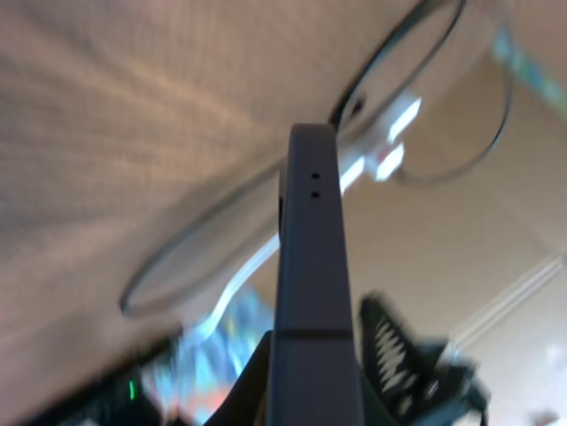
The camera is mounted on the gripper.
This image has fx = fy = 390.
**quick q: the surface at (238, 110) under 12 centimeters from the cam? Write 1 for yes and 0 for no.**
0

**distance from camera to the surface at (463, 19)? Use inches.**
about 17.2 inches

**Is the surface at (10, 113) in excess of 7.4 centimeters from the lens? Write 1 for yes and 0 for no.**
1

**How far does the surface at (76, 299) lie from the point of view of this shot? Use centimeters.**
about 25.2 centimeters

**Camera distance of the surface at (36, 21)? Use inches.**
about 4.1 inches

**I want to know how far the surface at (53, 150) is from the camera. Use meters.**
about 0.141 meters

